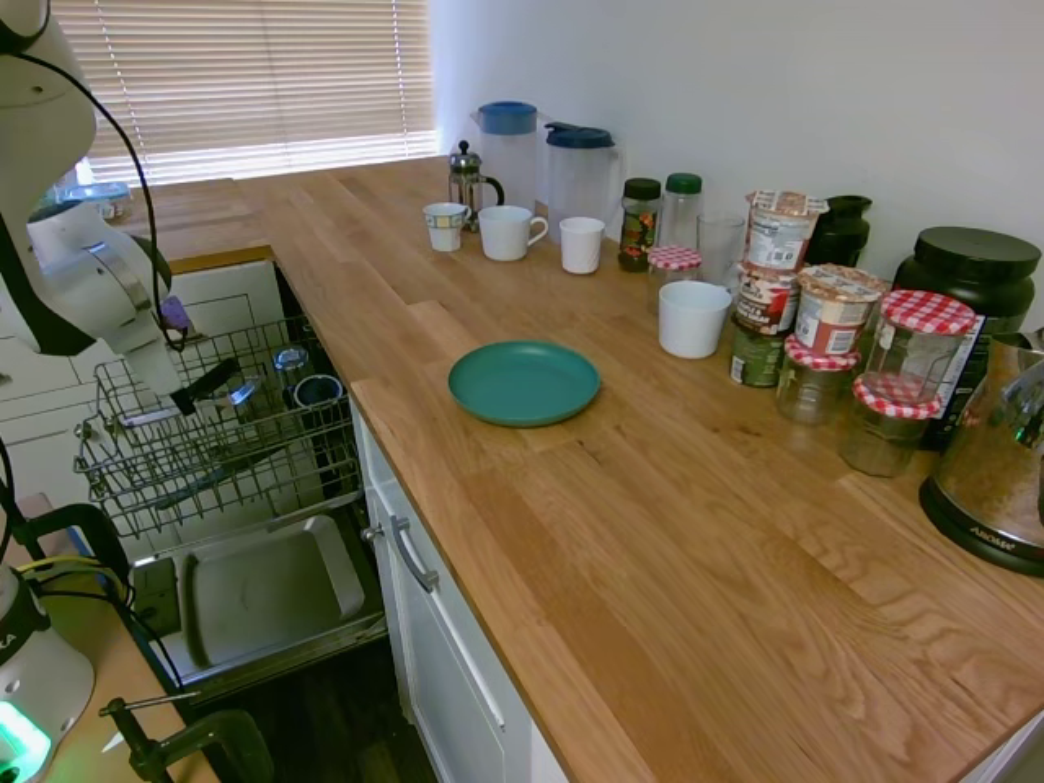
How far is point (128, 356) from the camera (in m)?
0.86
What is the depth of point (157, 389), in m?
0.89
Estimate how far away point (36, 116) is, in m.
0.58
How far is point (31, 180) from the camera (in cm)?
62.0
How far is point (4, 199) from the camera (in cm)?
61.8
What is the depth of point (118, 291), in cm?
76.2
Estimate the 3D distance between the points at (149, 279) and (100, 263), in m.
0.05
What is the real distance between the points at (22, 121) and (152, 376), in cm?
37.5
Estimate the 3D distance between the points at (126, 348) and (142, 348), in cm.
2.0
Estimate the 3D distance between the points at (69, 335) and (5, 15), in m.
0.38
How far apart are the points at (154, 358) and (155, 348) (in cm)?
1.4
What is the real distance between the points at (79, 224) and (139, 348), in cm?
17.1
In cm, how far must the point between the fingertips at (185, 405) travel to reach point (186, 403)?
1.4
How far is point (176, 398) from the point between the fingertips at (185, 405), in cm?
3.0
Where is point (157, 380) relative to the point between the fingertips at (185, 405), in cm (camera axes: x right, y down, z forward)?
4.0, -3.7, -14.7
